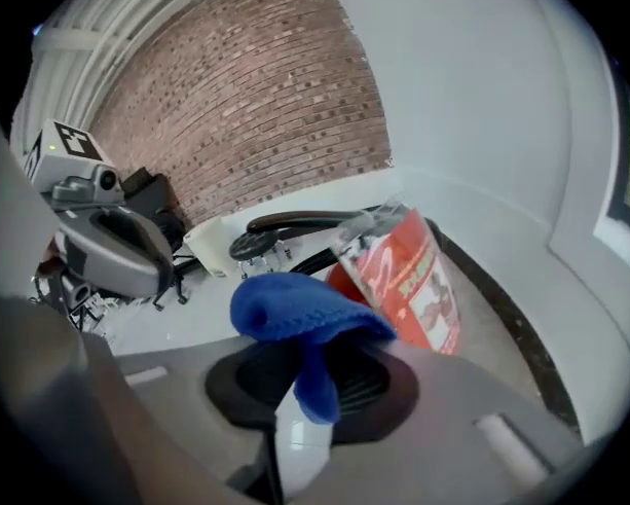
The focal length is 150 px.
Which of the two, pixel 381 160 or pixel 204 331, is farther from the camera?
pixel 381 160

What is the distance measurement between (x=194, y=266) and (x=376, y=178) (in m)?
1.821

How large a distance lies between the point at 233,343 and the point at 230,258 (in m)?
1.172

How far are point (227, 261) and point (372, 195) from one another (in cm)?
117.3

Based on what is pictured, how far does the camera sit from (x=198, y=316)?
0.804 metres

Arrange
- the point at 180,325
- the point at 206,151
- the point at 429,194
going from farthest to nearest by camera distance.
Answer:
the point at 206,151 > the point at 180,325 > the point at 429,194

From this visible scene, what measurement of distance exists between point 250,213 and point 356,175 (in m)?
0.884

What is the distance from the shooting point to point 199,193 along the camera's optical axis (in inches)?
44.43

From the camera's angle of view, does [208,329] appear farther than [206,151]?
No

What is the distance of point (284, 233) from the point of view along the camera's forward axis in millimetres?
1259

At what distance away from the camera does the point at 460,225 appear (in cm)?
48.3

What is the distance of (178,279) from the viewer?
1020 mm

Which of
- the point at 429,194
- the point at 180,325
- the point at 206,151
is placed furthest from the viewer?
the point at 206,151

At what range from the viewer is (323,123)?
85.6cm

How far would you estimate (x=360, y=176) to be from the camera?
1.029 meters

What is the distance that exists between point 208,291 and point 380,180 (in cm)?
149.5

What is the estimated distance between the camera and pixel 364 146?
92.3 cm

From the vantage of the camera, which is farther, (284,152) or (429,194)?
(284,152)

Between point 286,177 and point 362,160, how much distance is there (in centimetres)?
56.1

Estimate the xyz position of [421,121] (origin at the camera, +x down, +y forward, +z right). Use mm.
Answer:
(-604, 502, 494)

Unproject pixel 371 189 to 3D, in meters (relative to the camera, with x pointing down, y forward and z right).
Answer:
(-0.462, 1.058, 0.416)

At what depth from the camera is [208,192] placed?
1.125m

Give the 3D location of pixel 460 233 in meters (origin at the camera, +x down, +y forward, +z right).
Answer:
(-0.074, 0.491, 0.594)
